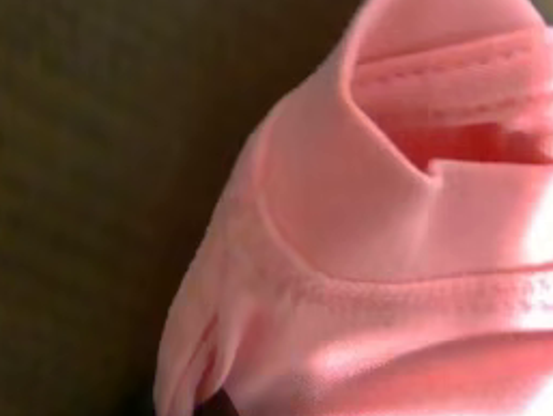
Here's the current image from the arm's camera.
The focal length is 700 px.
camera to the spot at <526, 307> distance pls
114 mm
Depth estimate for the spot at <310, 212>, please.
96 mm
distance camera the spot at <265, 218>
94 mm
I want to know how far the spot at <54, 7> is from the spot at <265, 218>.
38 mm
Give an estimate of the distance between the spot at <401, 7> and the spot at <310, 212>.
30 mm
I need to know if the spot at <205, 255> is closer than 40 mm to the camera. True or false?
false
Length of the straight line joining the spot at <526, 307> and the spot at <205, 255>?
52 mm
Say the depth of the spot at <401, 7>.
97 mm
